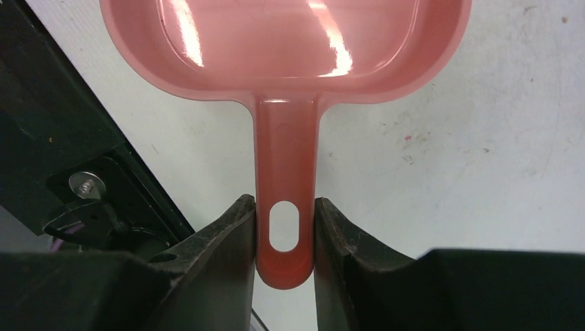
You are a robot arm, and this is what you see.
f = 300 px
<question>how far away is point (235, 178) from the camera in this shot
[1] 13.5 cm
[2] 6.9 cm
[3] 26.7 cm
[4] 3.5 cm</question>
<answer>[3] 26.7 cm</answer>
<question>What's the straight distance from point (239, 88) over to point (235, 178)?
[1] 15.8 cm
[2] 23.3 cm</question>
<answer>[1] 15.8 cm</answer>
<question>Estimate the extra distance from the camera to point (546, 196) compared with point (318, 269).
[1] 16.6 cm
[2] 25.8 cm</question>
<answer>[1] 16.6 cm</answer>
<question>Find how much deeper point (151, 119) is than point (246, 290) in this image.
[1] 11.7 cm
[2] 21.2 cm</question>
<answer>[1] 11.7 cm</answer>
